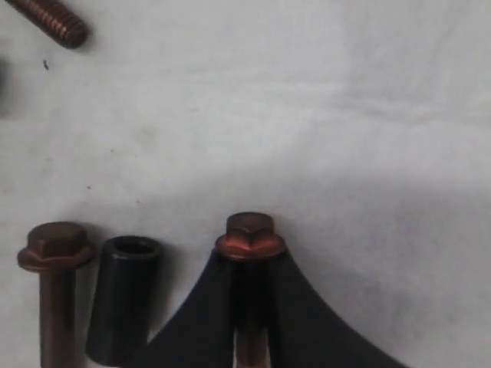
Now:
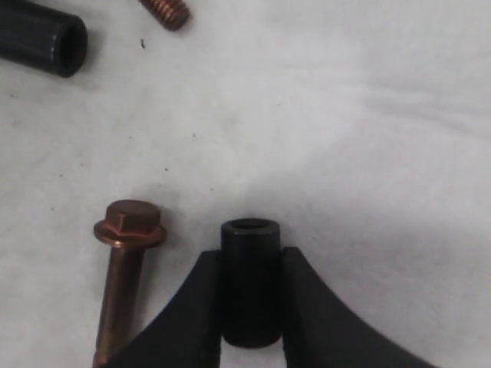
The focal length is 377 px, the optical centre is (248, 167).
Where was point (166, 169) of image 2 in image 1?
[88, 187]
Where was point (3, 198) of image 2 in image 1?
out of view
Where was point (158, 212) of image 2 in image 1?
[82, 232]
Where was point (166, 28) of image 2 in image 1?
[63, 47]
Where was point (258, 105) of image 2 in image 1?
[172, 114]
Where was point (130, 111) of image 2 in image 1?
[43, 133]
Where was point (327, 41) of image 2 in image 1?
[232, 44]
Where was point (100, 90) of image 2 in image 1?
[10, 115]
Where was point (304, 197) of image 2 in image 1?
[230, 199]
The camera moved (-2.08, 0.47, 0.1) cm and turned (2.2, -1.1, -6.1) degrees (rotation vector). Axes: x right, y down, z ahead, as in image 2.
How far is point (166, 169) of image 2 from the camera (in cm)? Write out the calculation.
In image 1: (88, 187)
Lens distortion: small
With the camera's turn undone = (88, 187) rotated by (-2.2, 1.1, 6.1) degrees = (94, 185)
Parallax in x = 94 - 166 = -72 px
Pixels from centre = 94 - 248 = -154 px
Depth = (focal length · move right - pixels from centre · move ahead) / parallax = (377 · (-2.08) - (-154) · 0.1) / (-72) = (-784.16 - (-15.4)) / (-72) = -768.76 / (-72) = 10.7 cm
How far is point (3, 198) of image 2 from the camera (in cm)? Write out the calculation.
In image 1: out of view, so can't triangulate
Depth ≈ 11.1 cm
